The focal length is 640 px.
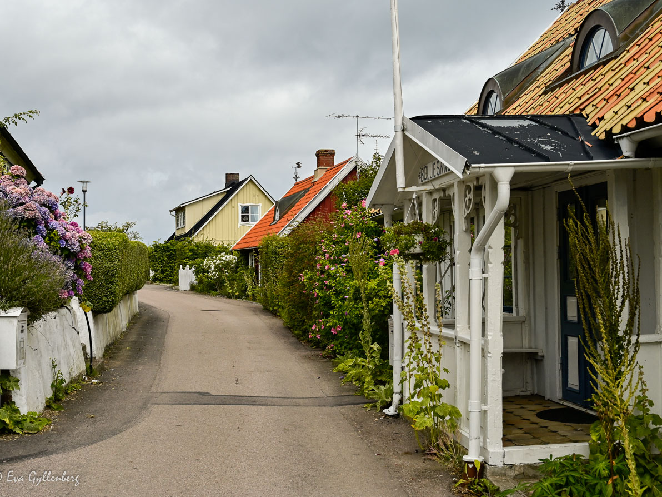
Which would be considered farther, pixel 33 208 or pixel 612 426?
pixel 33 208

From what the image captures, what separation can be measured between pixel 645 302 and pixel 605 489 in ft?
5.62

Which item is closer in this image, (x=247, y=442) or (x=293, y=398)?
(x=247, y=442)

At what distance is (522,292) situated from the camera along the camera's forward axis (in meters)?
7.91

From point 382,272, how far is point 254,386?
369cm

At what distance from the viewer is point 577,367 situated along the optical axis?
23.0 feet

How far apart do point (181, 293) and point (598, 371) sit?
30.4 metres

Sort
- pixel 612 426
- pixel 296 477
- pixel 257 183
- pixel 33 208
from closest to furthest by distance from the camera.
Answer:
1. pixel 612 426
2. pixel 296 477
3. pixel 33 208
4. pixel 257 183

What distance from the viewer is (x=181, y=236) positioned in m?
49.3

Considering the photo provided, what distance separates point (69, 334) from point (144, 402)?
186cm

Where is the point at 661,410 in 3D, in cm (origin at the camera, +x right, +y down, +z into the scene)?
(280, 137, 540)

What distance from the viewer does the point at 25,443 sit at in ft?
22.1

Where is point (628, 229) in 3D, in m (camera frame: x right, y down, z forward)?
(2.53, -0.16, 5.44)

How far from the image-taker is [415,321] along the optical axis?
729 cm

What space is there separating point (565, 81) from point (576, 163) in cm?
355

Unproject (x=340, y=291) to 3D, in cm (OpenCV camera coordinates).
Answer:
(17, 78, 1170)

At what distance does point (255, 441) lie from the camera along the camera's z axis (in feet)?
23.1

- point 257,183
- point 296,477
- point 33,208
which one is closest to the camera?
point 296,477

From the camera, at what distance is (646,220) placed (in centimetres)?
560

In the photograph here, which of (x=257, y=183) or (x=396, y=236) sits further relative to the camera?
(x=257, y=183)

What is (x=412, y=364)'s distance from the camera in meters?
8.28

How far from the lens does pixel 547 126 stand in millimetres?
6017

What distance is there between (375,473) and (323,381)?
4738 mm
